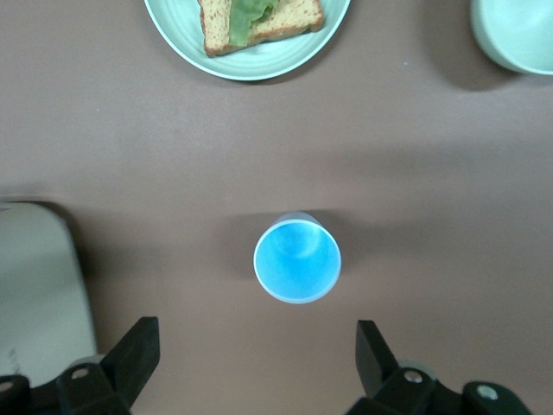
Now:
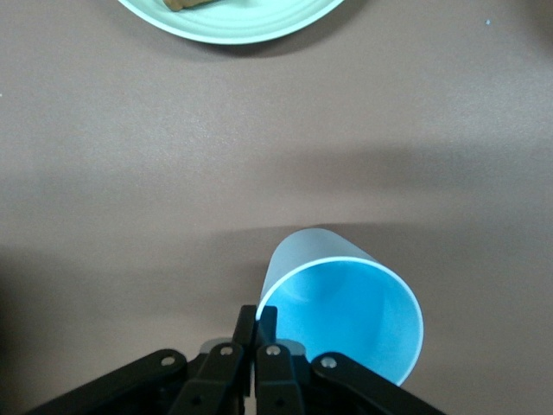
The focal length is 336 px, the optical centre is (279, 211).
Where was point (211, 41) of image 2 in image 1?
[233, 78]
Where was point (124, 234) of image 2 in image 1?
[176, 199]
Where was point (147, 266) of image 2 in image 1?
[190, 220]
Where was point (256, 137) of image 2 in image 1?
[262, 135]
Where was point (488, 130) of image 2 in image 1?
[408, 130]
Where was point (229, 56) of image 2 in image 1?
[244, 84]
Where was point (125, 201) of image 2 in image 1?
[177, 177]
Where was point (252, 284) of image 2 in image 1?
[260, 231]
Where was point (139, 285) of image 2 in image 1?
[185, 233]
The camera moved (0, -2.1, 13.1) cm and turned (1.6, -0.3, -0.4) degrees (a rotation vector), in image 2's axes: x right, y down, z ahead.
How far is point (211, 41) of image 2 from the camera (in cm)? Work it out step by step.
Match in image 1: (233, 78)
Lens distortion: small
Corrected for the turn = (233, 78) rotated by (-1.6, 0.3, 0.4) degrees = (236, 89)
Shift in y = 89 - 41 = 48 px
Pixels from centre = 89 - 211 = -122 px
Depth = (focal length * move down - pixels from centre * move ahead) / shift = (336 * (-2.1) - (-122) * 13.1) / 48 = (-705.6 - (-1598.2)) / 48 = 892.6 / 48 = 18.6 cm
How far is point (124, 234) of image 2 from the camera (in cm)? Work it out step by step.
Match in image 1: (176, 199)
Lens distortion: small
Corrected for the turn = (176, 199) rotated by (-1.6, 0.3, 0.4) degrees = (178, 208)
Shift in x = 178 - 124 = 54 px
Pixels from centre = 178 - 279 = -101 px
Depth = (focal length * move right - pixels from centre * move ahead) / shift = (336 * 0 - (-101) * 13.1) / 54 = (0 - (-1323.1)) / 54 = 1323.1 / 54 = 24.5 cm
